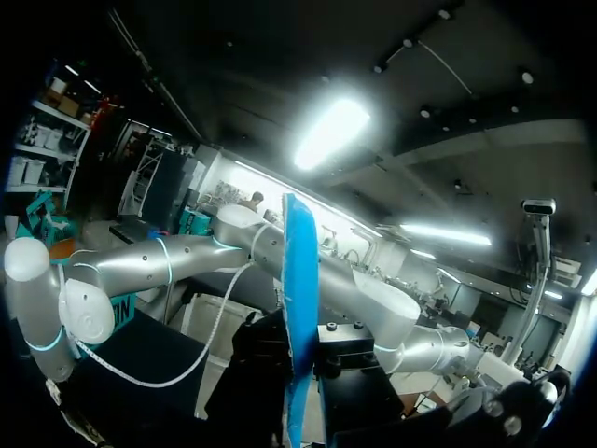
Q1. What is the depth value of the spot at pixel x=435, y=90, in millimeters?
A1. 1159

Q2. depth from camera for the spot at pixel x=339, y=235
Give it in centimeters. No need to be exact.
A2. 520

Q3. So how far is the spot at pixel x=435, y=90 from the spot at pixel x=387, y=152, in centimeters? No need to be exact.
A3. 132

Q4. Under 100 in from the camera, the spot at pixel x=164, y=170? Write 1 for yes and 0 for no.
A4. 1

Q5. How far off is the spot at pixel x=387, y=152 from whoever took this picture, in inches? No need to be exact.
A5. 97

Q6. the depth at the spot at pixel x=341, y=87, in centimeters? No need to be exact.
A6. 169

